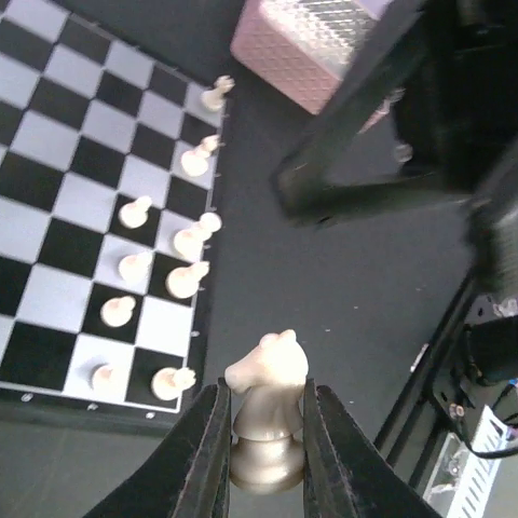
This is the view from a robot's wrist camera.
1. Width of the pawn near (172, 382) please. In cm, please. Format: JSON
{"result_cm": 1.7}
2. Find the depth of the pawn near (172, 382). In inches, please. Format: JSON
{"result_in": 9.4}
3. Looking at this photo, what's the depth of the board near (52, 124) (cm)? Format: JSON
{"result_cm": 26.1}
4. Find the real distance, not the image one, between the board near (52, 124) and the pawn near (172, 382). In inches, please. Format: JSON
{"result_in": 6.9}
